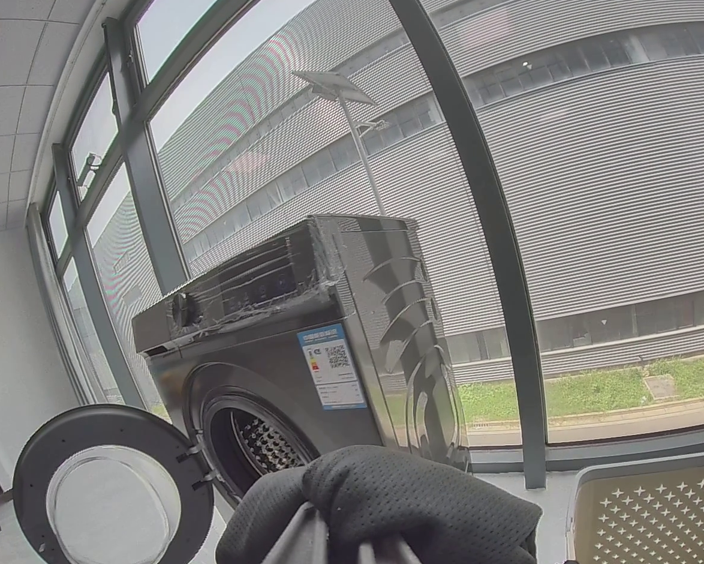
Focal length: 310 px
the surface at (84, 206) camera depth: 2121 millimeters
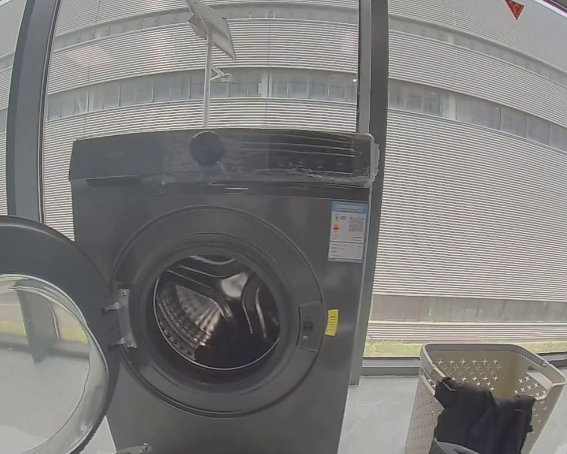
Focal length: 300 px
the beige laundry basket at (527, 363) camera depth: 676 millimeters
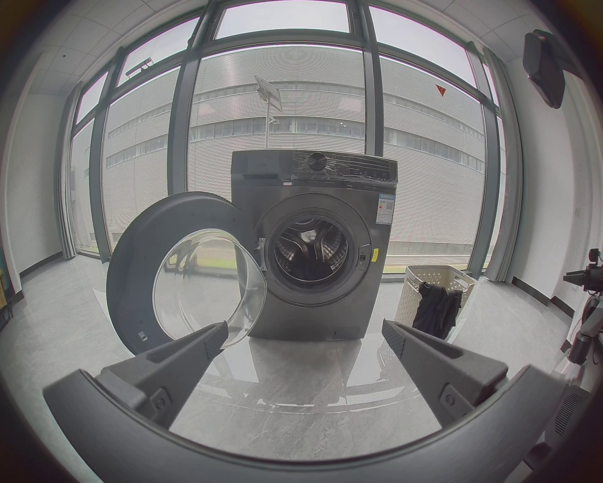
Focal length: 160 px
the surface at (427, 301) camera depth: 584 millimeters
